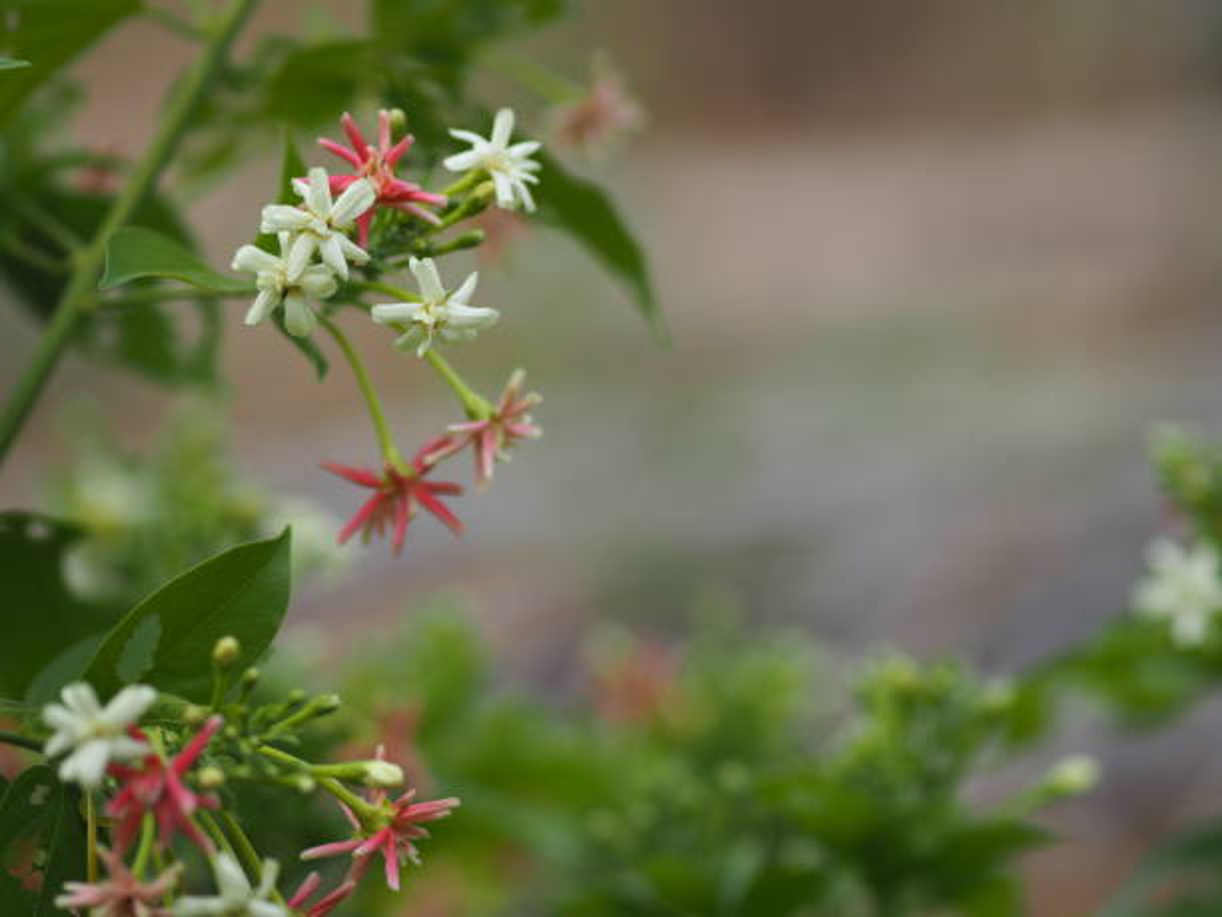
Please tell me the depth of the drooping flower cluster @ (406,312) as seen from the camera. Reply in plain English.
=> By my estimate, the drooping flower cluster @ (406,312) is 473 millimeters from the camera.
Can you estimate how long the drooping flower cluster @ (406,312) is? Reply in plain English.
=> The estimate for the length of the drooping flower cluster @ (406,312) is 99 millimeters.
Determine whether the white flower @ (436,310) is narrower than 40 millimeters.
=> Yes.
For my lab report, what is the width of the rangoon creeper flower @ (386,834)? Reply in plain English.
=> The rangoon creeper flower @ (386,834) measures 31 millimeters across.
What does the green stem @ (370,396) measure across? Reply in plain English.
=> The estimated width of the green stem @ (370,396) is 3 millimeters.
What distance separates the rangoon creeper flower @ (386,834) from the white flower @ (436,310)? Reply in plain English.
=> A straight line from the rangoon creeper flower @ (386,834) to the white flower @ (436,310) would be 117 millimeters long.
